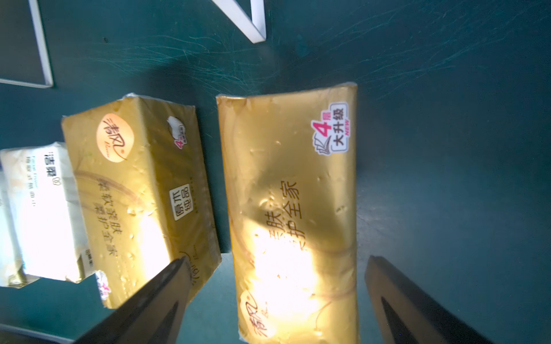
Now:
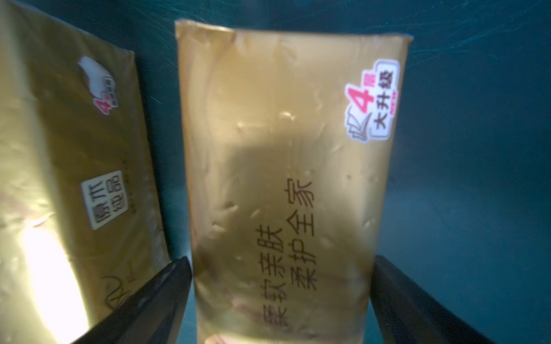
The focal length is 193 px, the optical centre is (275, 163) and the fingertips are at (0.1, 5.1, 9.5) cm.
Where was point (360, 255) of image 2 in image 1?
[338, 233]
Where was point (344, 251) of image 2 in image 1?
[325, 230]
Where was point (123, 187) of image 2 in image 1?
[190, 195]
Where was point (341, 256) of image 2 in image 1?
[323, 233]
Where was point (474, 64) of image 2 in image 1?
[462, 76]
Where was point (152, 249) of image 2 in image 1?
[208, 240]
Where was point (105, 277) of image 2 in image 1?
[181, 252]
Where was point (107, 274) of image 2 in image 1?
[182, 250]
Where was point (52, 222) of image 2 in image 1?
[156, 213]
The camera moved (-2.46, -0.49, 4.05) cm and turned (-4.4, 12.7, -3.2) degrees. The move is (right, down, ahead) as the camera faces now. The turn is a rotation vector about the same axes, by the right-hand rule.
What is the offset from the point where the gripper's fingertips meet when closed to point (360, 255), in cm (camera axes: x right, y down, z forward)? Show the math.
Match in image 1: (338, 233)
Lens distortion: small
Corrected for the turn = (338, 233) rotated by (4.4, -12.7, 3.2) degrees = (289, 216)
Shift in x = 289 - 360 = -71 px
Pixels from centre = 289 - 275 = 14 px
Depth = (focal length * move right - pixels from centre * move ahead) / shift = (193 * (-2.46) - 14 * 4.05) / (-71) = (-474.78 - 56.7) / (-71) = -531.48 / (-71) = 7.5 cm
Right of the camera: about 3.3 cm
Down from the camera: about 3.3 cm
From the fingertips = (right, down, depth) - fingertips = (3.3, 3.3, 7.5) - (0.1, 5.1, 9.5) = (3.2, -1.8, -2.0) cm
Would closing now pinch that exact spot? no
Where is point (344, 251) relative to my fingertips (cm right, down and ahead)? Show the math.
Match in image 1: (325, 230)
Lens distortion: small
Corrected for the turn = (325, 230) rotated by (4.4, -12.7, 3.2) degrees = (277, 213)
Shift in x = 277 - 344 = -67 px
Pixels from centre = 277 - 275 = 2 px
Depth = (focal length * move right - pixels from centre * move ahead) / shift = (193 * (-2.46) - 2 * 4.05) / (-67) = (-474.78 - 8.1) / (-67) = -482.88 / (-67) = 7.2 cm
Right of the camera: about 2.6 cm
Down from the camera: about 3.1 cm
From the fingertips = (right, down, depth) - fingertips = (2.6, 3.1, 7.2) - (0.1, 5.1, 9.5) = (2.5, -2.0, -2.3) cm
Would closing now pinch that exact spot? no
